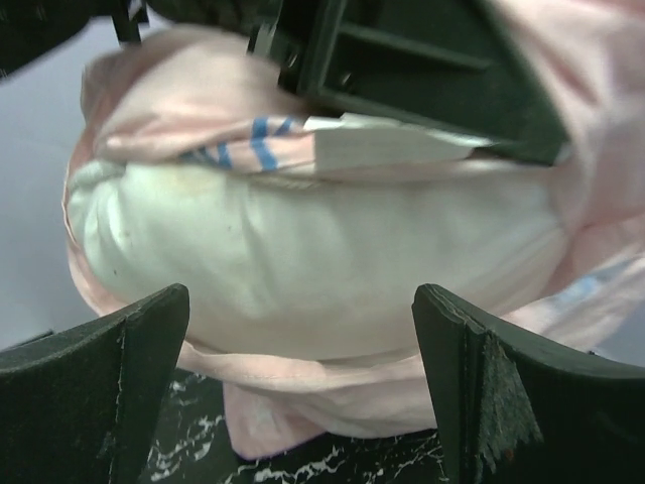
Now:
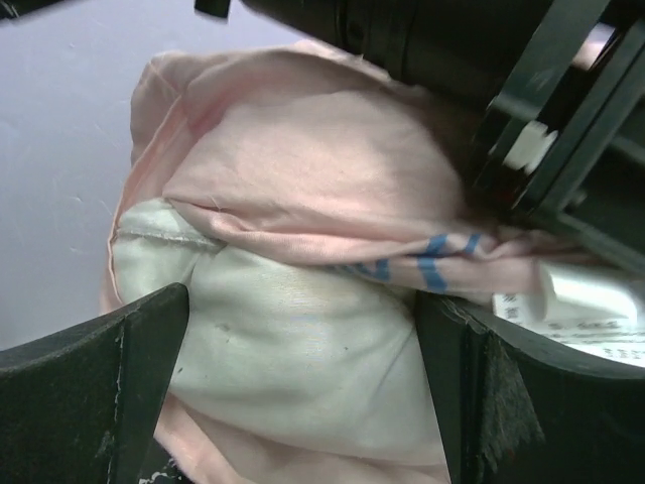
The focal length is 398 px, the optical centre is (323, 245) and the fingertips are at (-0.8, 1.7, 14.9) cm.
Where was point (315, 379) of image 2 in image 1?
[212, 257]
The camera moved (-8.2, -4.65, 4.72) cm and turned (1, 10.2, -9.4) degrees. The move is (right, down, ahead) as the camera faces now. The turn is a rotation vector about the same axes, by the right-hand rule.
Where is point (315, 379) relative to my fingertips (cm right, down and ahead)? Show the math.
Match in image 1: (212, 257)
Lens distortion: small
With the camera's turn undone = (212, 257) rotated by (-1, -10.2, 9.4) degrees = (130, 239)
Parallax in x = 130 − 315 = -185 px
Pixels from centre = 130 − 323 = -193 px
Depth = (focal length × move right − pixels from centre × move ahead) ÷ parallax = (398 × (-8.2) − (-193) × 4.72) ÷ (-185) = (-3263.6 − (-910.96)) ÷ (-185) = -2352.64 ÷ (-185) = 12.7 cm
Right of the camera = (x − centre x) × depth ÷ focal length = (315 − 323) × 12.7 ÷ 398 = -0.3 cm
Down from the camera = (y − centre y) × depth ÷ focal length = (379 − 245) × 12.7 ÷ 398 = 4.3 cm
From the fingertips = (right, down, depth) − fingertips = (-0.3, 4.3, 12.7) − (-0.8, 1.7, 14.9) = (0.5, 2.6, -2.2) cm
Would the fingertips close on that exact spot? maybe
